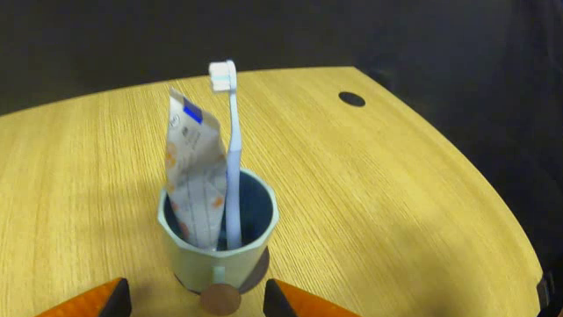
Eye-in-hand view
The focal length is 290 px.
Has the spot at (35, 75) got more than 160 mm of space between it and the camera?
(A) No (B) Yes
B
If I'm looking through this camera, how far away is the spot at (116, 41)?
(A) 407 mm (B) 247 mm
A
From the camera, how far is the spot at (30, 50)?
(A) 313 mm (B) 178 mm
A
